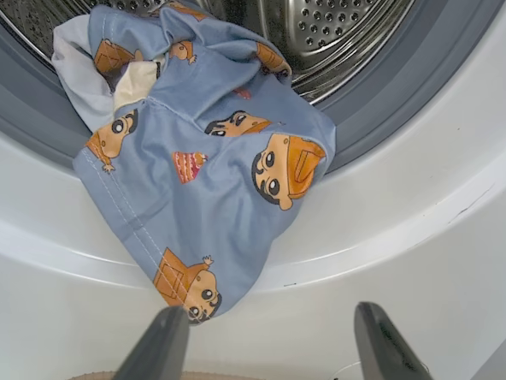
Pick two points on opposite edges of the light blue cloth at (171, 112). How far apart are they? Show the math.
True span ≈ 18.3 cm
Opposite edges: (91, 11), (272, 240)
Span in the image = sqrt((272 - 91)^2 + (240 - 11)^2) = 292 px
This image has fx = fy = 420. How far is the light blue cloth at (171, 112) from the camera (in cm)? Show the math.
Distance from the camera = focal length * true span / span in the image = 420 * 18.3 / 292 = 26.3 cm
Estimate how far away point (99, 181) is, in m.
0.23
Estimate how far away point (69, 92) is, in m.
0.26
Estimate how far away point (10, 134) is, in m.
0.24
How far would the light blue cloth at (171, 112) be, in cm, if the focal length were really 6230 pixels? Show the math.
Distance from the camera = focal length * true span / span in the image = 6230 * 18.3 / 292 = 390.4 cm
